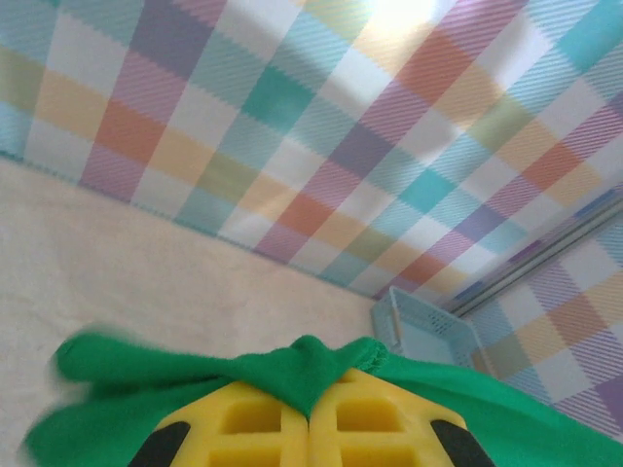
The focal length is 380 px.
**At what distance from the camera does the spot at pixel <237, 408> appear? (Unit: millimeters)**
Maybe 71 mm.

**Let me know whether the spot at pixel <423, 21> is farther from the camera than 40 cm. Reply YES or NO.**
YES

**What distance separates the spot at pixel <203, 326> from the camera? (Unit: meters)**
It's about 0.613 m away.

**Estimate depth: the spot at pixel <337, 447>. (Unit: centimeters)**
Maybe 5.7 cm.

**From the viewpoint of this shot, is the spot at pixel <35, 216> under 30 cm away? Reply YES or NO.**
NO

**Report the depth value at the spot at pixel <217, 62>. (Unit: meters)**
Maybe 0.552 m.

